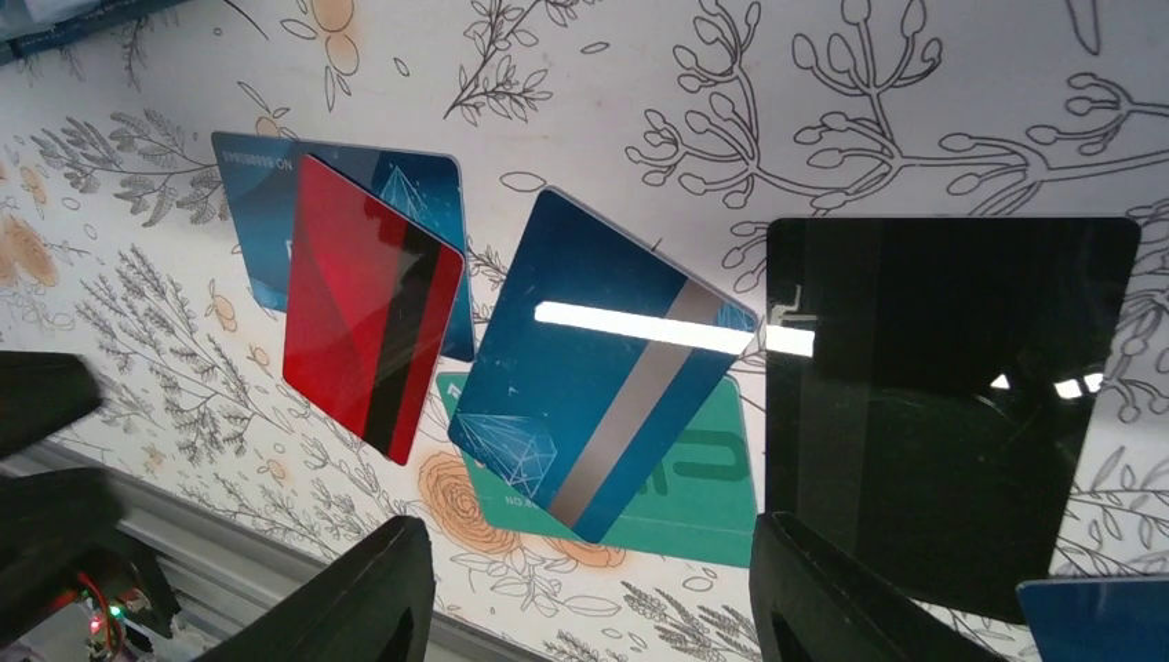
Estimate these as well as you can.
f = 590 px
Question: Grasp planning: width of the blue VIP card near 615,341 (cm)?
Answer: Approx. 5.4cm

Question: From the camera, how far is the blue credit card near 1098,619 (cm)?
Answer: Approx. 11.2cm

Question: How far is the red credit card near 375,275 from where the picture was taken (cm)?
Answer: Approx. 16.0cm

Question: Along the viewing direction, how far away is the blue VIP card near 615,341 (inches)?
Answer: Approx. 5.3in

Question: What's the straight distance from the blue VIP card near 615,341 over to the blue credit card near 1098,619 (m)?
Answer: Approx. 0.108m

